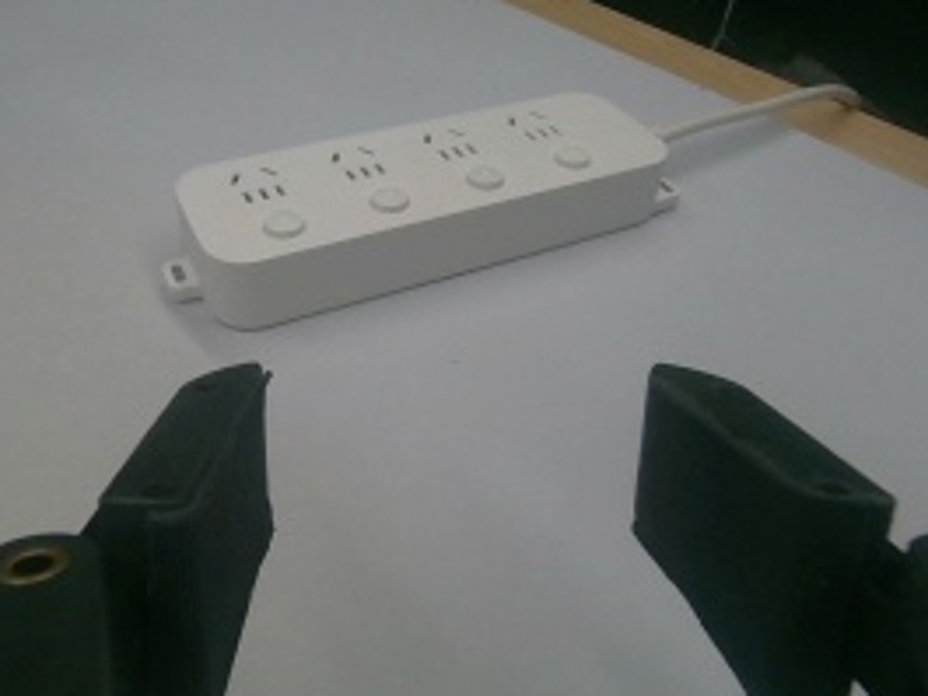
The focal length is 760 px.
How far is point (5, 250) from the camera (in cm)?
31.1
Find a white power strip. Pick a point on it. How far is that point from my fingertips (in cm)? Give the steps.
Where the fingertips would meet: at (430, 414), depth ≈ 11.2 cm
White power strip: at (351, 218), depth ≈ 27.9 cm
Ahead = object depth - fingertip depth = 27.9 - 11.2 = 16.7 cm
Right of the fingertips ≈ -1.5 cm
Down from the fingertips ≈ -6.2 cm
Total distance = sqrt(ahead^2 + right^2 + down^2) = sqrt(16.7^2 + (-1.5)^2 + (-6.2)^2) = 17.9 cm
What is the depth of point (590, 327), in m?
0.291
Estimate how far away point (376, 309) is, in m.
0.293
